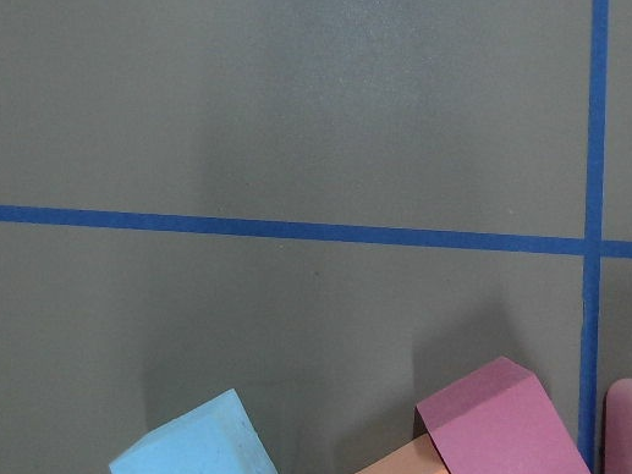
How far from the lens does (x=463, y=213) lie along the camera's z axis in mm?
342

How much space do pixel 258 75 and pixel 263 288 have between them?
0.438 feet

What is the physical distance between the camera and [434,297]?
34.1 centimetres

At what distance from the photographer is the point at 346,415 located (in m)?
0.339

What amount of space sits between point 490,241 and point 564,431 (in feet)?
0.379

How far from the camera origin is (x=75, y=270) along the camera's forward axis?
1.154 ft

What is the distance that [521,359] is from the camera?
1.104 ft

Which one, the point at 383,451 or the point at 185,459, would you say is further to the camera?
the point at 383,451

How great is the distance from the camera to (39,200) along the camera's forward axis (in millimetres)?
355

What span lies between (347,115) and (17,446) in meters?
0.287

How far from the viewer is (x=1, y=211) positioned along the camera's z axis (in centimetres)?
35.6

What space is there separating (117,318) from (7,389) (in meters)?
0.080

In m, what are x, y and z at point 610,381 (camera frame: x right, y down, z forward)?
(0.175, 0.086, 0.333)

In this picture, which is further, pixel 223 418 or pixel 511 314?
pixel 511 314

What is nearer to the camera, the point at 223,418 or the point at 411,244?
the point at 223,418

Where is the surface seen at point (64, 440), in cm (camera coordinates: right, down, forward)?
(-15.3, 12.4, 34.6)

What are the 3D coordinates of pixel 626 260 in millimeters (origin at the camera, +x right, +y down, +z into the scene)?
(187, 14, 336)

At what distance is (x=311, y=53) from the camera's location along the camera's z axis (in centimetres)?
35.2

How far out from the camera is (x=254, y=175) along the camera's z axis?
35.0 centimetres

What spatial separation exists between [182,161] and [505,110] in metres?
0.202
